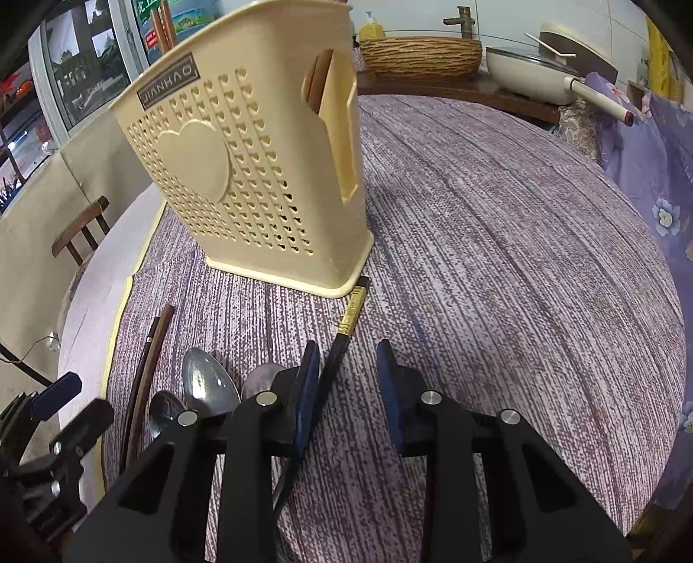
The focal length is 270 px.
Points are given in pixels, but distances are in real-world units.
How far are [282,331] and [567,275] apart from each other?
0.198 meters

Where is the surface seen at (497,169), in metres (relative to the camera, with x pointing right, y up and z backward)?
(0.160, 0.117, -0.232)

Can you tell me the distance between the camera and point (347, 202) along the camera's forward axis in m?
0.136

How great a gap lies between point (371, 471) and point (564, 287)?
0.539 ft

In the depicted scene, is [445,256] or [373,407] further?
[445,256]

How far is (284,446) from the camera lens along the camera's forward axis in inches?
2.40

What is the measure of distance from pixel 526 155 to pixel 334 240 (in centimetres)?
29.1

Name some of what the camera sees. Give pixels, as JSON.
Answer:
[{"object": "pan", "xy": [542, 74]}, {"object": "gold band", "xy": [351, 312]}, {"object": "woven basket", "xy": [420, 54]}]

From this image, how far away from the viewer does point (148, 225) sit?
0.913 feet

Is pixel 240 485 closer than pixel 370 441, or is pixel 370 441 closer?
pixel 240 485

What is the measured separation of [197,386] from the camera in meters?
0.120

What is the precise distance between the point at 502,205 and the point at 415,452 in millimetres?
208

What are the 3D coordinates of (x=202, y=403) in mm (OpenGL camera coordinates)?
(-76, -66, -115)

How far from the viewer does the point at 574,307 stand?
0.126 metres

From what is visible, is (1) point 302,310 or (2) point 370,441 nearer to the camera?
(2) point 370,441

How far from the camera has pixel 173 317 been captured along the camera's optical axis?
17.5cm

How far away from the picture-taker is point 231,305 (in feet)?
0.562

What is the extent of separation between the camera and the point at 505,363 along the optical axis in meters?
0.119
